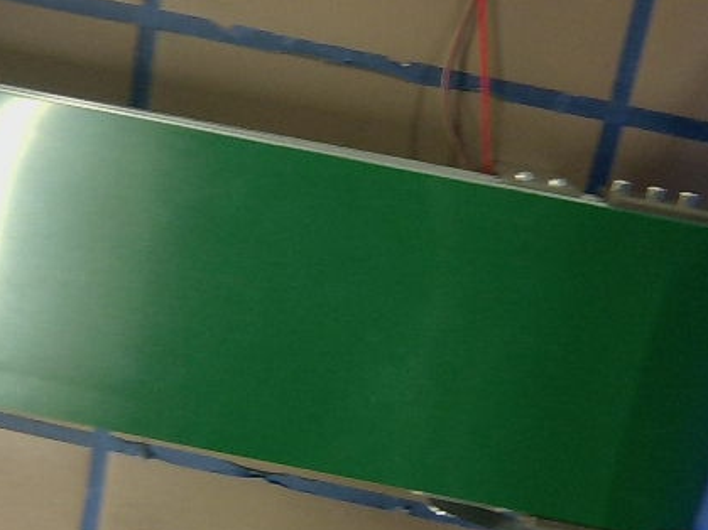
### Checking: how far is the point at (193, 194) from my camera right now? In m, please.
It's roughly 0.342 meters from the lens.

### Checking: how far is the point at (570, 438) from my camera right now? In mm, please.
It's roughly 357 millimeters from the lens.

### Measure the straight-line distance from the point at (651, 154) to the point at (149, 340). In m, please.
About 0.260 meters, straight-line.

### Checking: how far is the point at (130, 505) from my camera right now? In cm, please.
Roughly 46.0 centimeters from the viewpoint.

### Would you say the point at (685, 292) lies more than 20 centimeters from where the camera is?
yes

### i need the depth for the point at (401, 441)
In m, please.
That's 0.361 meters.

